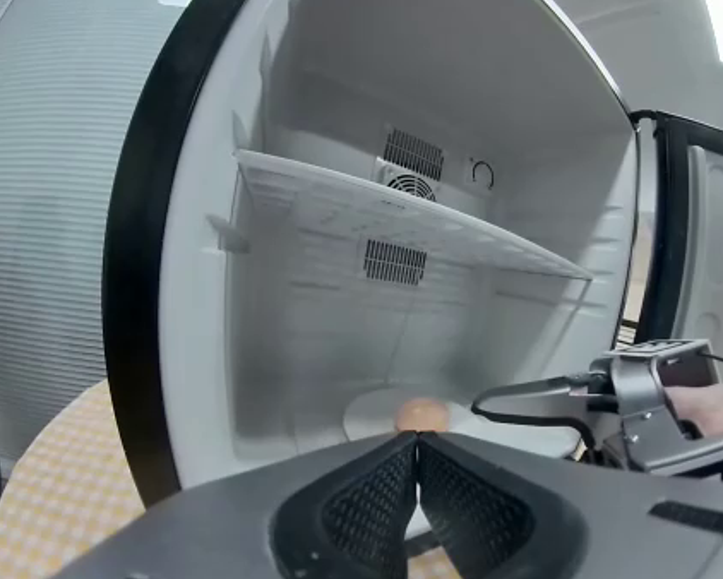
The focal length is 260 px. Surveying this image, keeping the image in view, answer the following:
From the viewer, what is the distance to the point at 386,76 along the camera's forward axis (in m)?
0.242

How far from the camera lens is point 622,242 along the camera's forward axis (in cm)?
20.1

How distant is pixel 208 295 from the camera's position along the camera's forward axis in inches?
4.13

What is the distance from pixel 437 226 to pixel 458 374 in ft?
0.984

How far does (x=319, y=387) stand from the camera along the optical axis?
30.8cm

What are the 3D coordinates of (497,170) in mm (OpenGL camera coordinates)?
(211, 196, -360)

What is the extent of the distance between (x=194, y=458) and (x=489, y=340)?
0.389m

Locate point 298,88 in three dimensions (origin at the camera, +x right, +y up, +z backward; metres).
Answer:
(-0.077, 0.224, -0.254)

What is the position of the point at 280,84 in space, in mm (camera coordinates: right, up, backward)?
(-96, 224, -247)

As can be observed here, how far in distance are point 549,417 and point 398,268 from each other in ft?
0.805

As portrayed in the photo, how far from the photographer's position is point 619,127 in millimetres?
188

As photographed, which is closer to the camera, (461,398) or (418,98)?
(418,98)

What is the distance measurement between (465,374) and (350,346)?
8.20 inches

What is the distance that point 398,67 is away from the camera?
0.740 feet

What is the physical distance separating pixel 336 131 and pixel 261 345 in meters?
0.257

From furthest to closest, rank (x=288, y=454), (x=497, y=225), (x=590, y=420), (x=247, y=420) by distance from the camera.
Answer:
(x=497, y=225)
(x=247, y=420)
(x=288, y=454)
(x=590, y=420)

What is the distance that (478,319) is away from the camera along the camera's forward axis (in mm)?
385

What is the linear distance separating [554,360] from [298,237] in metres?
0.345

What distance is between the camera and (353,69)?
235 millimetres

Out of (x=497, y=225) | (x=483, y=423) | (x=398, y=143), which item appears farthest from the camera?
(x=497, y=225)

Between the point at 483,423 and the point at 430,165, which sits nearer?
the point at 483,423

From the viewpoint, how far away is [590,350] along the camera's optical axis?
0.223 meters
